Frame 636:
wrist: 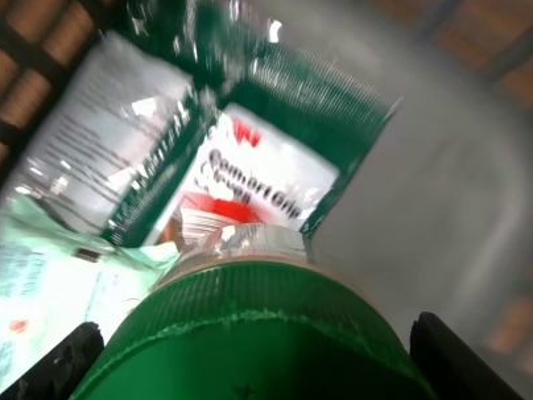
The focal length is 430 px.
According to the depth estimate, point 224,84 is 20.2 cm from the camera.
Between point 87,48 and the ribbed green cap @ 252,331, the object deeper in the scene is point 87,48.
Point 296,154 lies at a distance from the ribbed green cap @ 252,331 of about 14.3 cm.
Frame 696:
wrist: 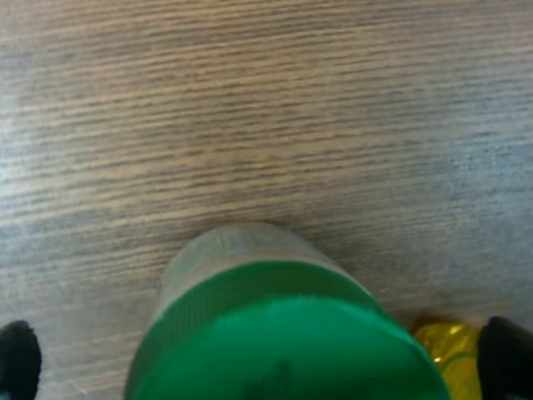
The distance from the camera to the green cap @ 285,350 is 7.6 cm.
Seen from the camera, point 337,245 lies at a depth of 16.5 cm.
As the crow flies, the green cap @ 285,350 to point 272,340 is 0.3 cm.
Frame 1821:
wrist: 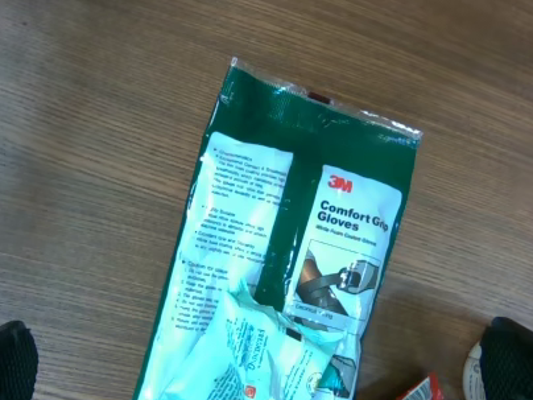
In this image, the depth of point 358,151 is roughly 27.3 cm.
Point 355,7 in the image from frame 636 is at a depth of 19.8 cm.
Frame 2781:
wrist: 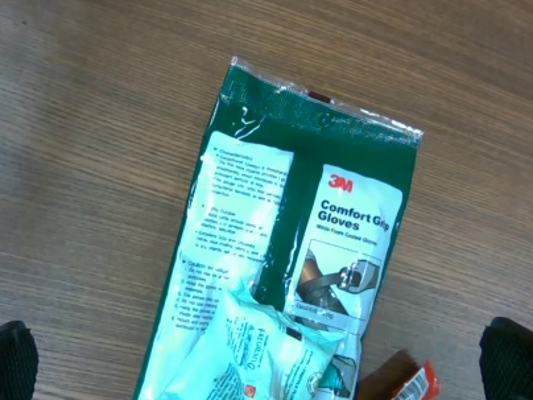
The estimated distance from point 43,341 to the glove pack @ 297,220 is 15.9 cm.
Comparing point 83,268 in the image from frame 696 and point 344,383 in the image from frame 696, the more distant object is point 83,268 in the image from frame 696.
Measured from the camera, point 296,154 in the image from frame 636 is 20.0 cm away.
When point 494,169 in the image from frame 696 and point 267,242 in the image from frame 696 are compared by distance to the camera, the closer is point 267,242 in the image from frame 696.
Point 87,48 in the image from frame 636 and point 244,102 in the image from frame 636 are 8.1 cm apart.
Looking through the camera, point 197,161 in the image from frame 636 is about 19.9 cm away.
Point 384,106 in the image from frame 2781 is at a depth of 29.1 cm.
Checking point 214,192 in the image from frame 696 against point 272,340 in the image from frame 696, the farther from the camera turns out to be point 214,192 in the image from frame 696.
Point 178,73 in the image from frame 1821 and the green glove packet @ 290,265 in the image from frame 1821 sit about 13.7 cm from each other.
